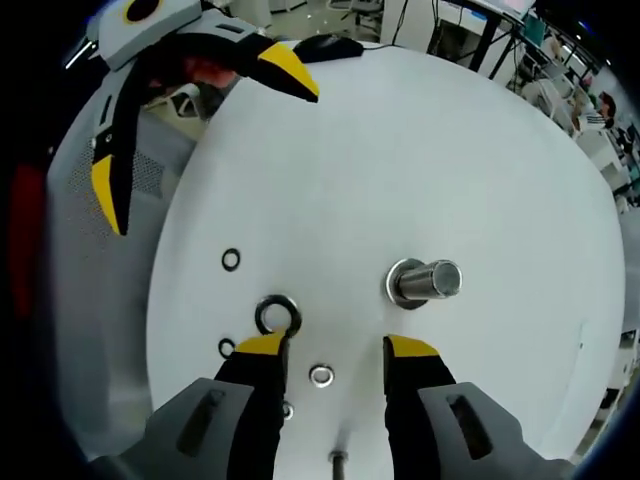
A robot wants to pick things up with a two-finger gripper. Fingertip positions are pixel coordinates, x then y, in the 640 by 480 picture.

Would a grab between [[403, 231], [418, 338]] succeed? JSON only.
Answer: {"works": true}

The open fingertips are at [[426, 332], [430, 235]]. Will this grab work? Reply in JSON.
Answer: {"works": true}

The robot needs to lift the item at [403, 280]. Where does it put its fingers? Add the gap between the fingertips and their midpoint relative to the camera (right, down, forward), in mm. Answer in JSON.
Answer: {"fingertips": [[371, 287], [465, 278]], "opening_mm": 64, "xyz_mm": [57, 23, 115]}

